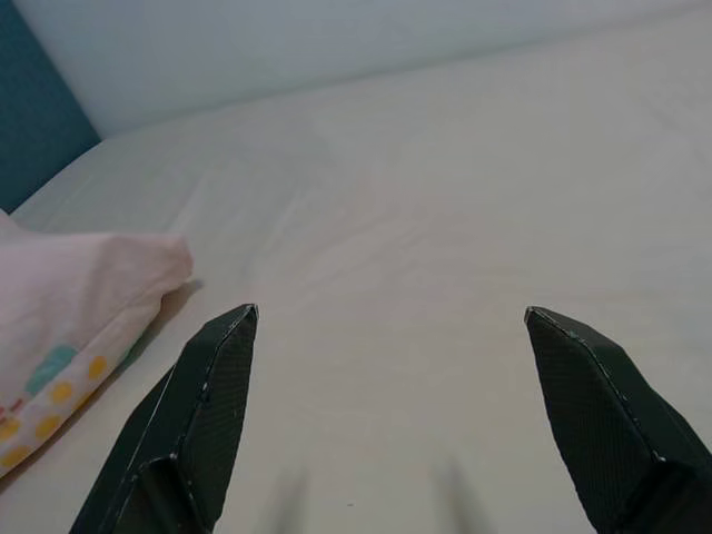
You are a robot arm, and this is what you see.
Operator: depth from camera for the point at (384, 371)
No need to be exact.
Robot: 11 in.
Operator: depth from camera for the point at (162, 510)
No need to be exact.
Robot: 3 in.
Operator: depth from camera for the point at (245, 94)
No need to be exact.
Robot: 34 in.
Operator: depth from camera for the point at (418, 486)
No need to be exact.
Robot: 8 in.
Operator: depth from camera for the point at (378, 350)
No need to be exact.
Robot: 11 in.
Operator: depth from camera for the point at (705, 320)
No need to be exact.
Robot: 10 in.
